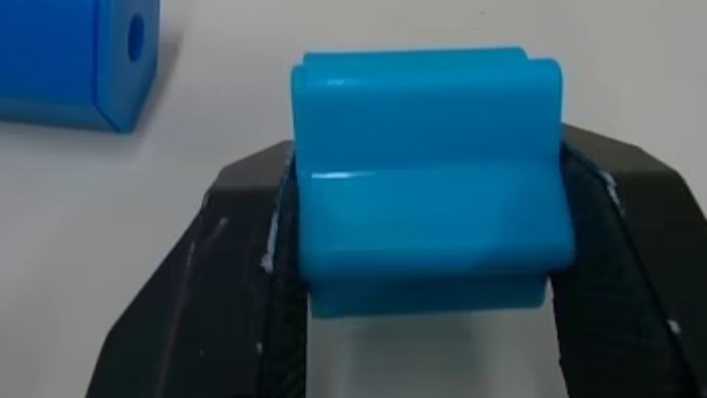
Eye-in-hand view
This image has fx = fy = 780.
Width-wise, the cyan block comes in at 29 mm.
